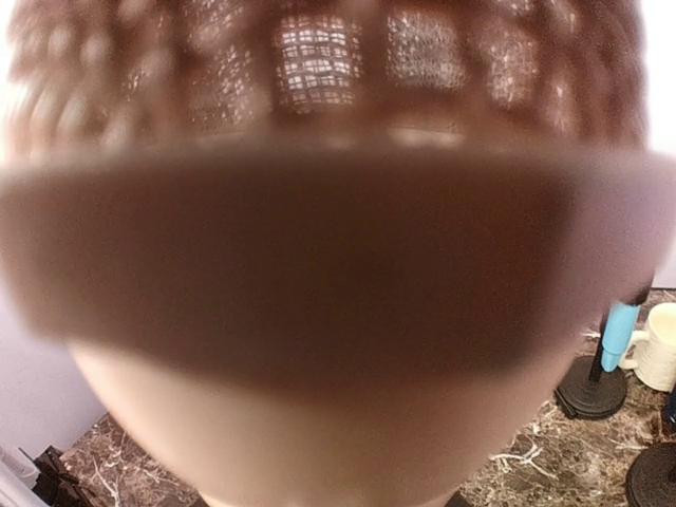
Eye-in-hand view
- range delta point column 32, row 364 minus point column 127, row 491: 8.5 cm
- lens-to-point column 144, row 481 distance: 43.2 cm
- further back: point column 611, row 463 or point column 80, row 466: point column 80, row 466
